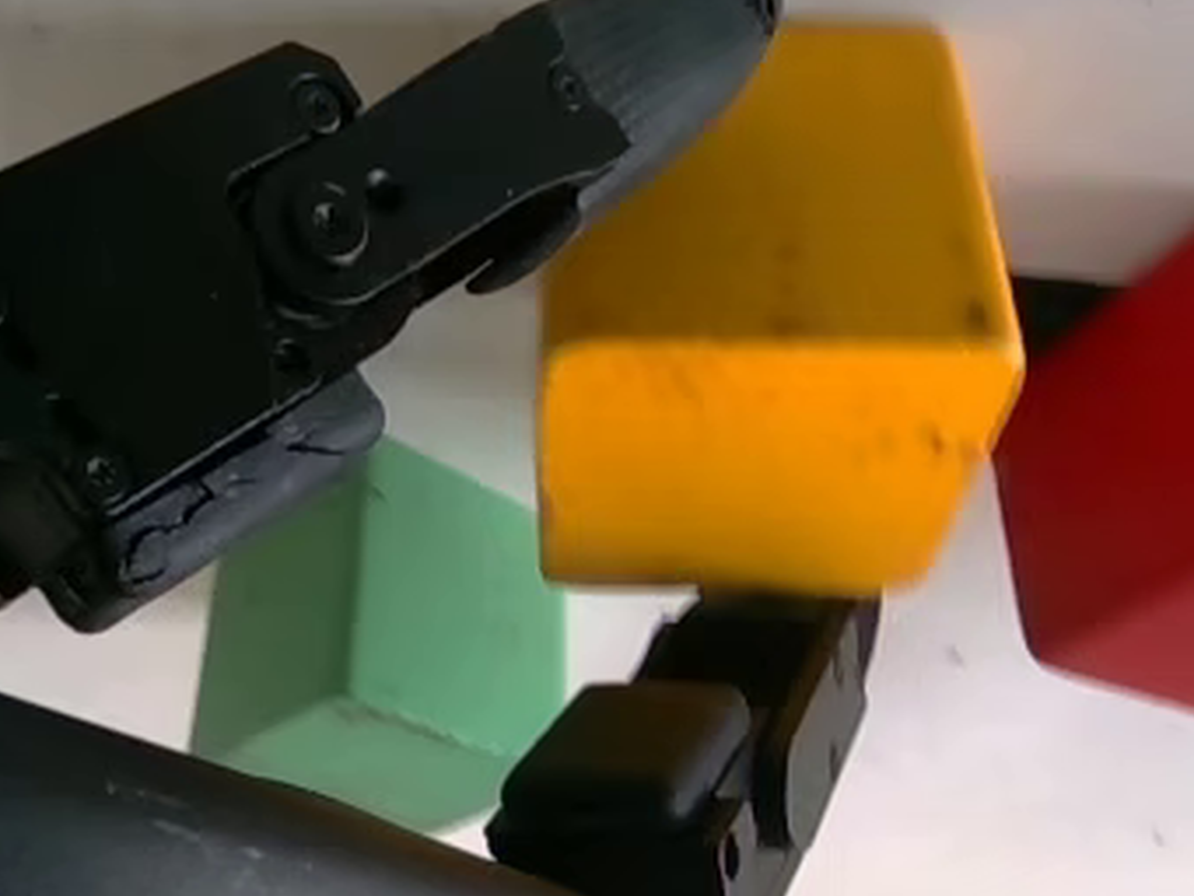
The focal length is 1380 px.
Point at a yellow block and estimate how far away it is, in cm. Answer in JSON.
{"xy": [779, 306], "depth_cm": 14.0}
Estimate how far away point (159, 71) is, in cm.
16.5
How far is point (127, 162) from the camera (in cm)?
8.5
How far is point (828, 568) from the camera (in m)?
0.168
